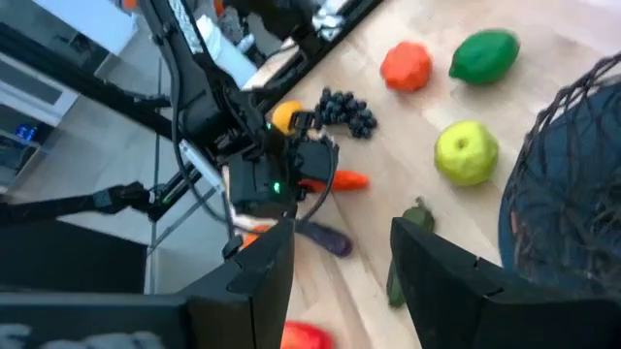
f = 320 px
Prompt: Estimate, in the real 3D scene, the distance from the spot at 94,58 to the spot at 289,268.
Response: approx. 6426 mm

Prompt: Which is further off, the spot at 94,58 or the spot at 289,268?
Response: the spot at 94,58

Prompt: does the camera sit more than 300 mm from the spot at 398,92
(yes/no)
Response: yes

